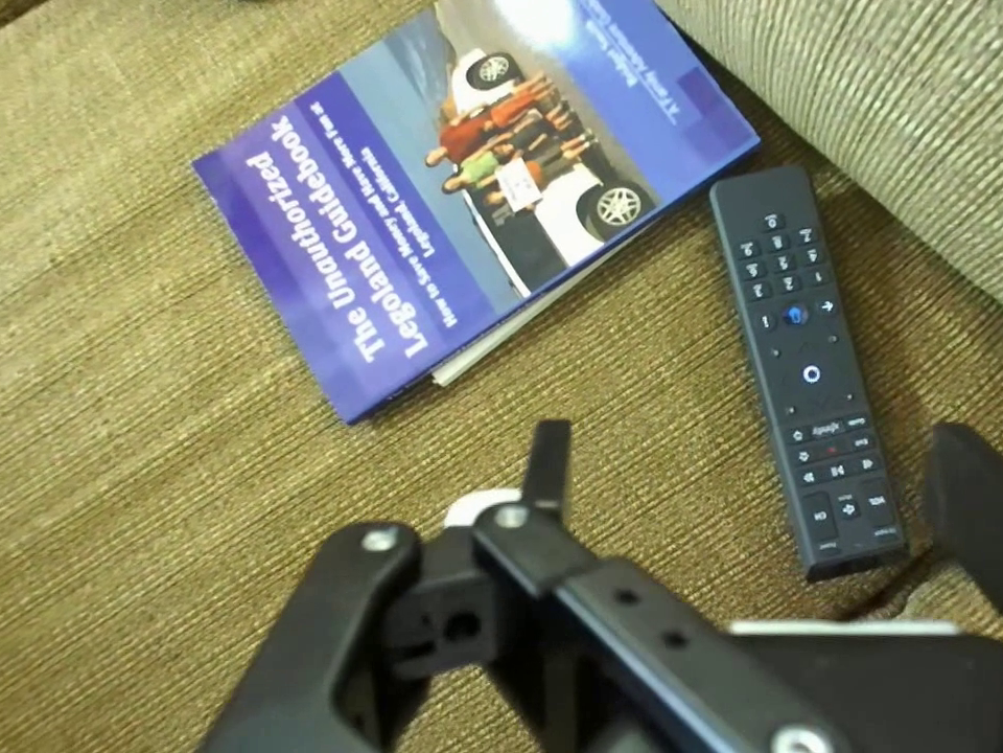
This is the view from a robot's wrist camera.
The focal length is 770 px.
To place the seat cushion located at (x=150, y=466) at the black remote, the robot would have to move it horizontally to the right in the image.
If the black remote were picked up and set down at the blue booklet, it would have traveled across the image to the left.
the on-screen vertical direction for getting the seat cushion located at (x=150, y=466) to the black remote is up
